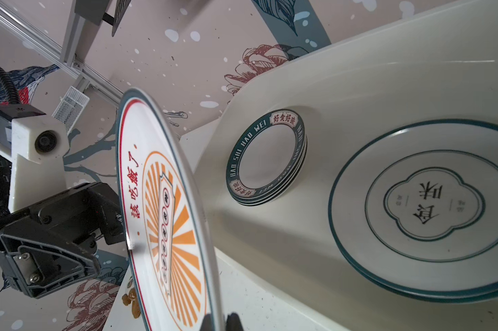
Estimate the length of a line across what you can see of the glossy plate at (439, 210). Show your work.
Actual span ≈ 18.0 cm
Edge pixels: (439, 120), (439, 301)
Span in pixels = 301 - 120 = 181 px
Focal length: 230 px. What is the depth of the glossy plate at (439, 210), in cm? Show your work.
Distance from the camera = focal length × actual span / span in pixels = 230 × 18.0 / 181 = 22.9 cm
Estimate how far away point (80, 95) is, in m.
0.65
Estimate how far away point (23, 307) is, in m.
0.63
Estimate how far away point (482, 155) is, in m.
0.23
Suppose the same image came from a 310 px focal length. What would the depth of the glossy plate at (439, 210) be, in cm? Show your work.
Distance from the camera = focal length × actual span / span in pixels = 310 × 18.0 / 181 = 30.8 cm
